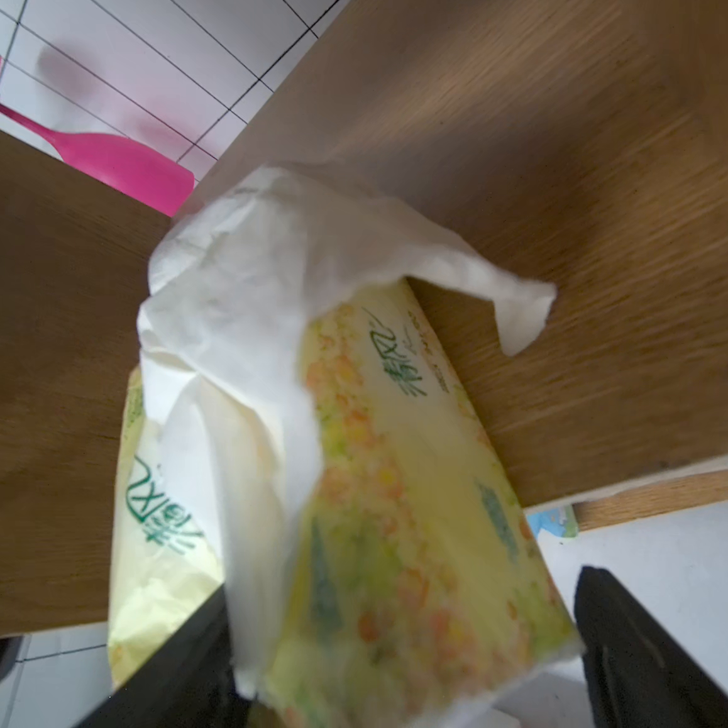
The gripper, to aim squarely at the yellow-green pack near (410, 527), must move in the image up.
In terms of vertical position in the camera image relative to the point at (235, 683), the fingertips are further up.
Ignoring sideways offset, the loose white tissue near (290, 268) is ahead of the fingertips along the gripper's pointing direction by 21 mm.
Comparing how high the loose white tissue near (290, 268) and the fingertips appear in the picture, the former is higher.
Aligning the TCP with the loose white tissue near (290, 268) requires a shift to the left.
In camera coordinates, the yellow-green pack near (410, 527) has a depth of 75 mm.
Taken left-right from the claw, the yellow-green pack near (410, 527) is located 3 mm to the left.
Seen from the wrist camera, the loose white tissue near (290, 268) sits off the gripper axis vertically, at 63 mm up.
